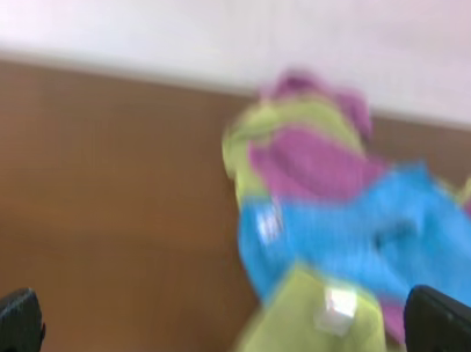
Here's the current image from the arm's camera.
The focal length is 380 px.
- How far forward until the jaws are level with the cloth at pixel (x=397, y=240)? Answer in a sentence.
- The remaining forward travel before the fingers are even with the cloth at pixel (x=397, y=240) is 0.220 m.
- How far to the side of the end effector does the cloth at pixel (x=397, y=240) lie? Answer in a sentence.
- The TCP must translate sideways to align with the cloth at pixel (x=397, y=240), by 0.164 m to the right.
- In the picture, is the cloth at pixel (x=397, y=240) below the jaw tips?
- No.
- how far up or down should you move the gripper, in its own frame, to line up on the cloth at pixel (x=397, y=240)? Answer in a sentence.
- The gripper's vertical error to the cloth at pixel (x=397, y=240), expressed in its own frame, is 0.122 m down.
